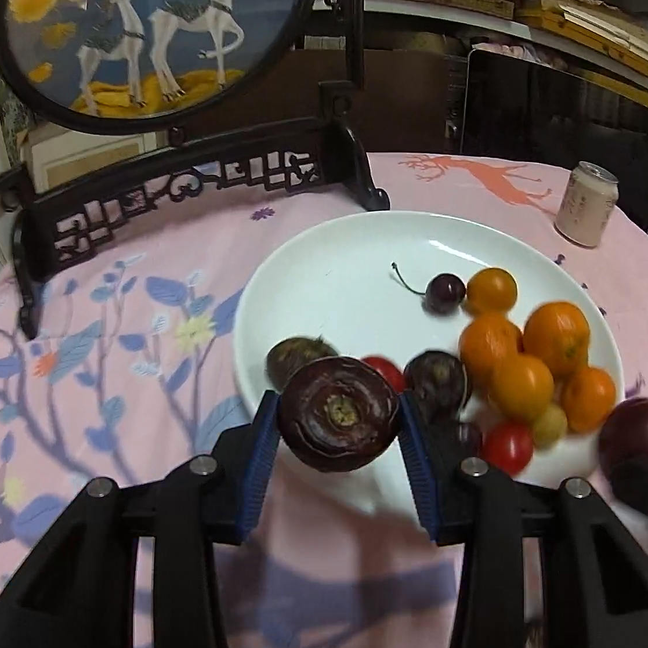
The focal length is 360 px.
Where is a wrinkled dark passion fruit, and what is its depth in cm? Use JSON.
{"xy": [338, 409], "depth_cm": 11.0}
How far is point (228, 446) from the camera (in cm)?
8.8
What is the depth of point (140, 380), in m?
0.209
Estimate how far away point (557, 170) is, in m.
0.528
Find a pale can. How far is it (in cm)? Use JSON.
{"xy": [590, 200], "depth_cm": 31.1}
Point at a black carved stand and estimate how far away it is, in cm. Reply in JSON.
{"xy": [61, 226], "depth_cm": 27.1}
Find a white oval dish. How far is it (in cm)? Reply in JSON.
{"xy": [329, 283], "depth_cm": 26.6}
